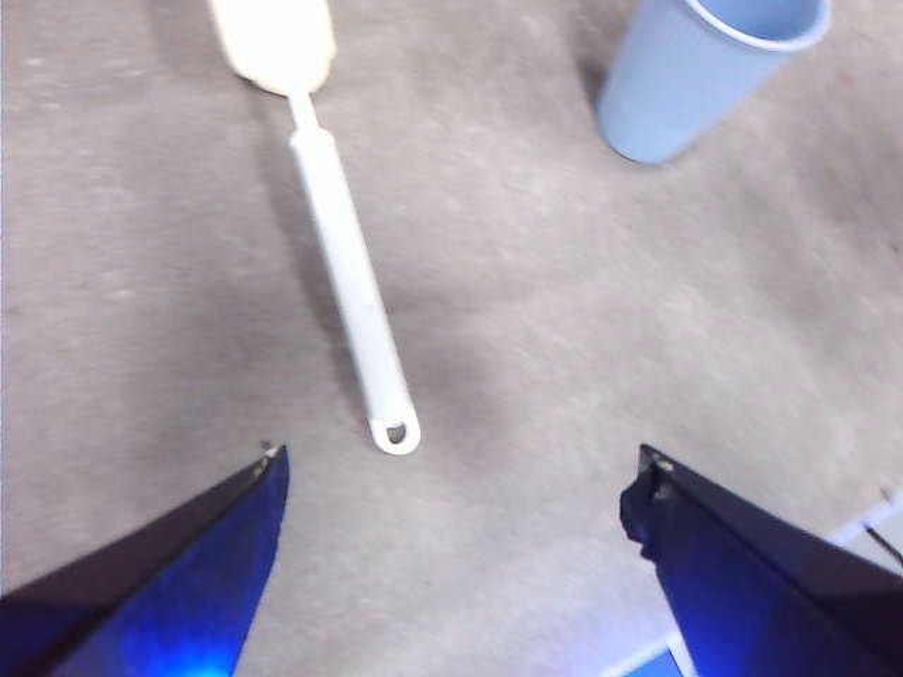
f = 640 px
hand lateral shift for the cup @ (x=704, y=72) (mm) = right: 114
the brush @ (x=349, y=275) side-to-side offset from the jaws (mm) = left: 54
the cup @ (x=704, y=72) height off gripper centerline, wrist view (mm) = up: 83
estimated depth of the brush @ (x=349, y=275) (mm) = 300
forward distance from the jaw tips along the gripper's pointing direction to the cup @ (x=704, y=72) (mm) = 225
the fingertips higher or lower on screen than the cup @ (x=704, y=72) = lower
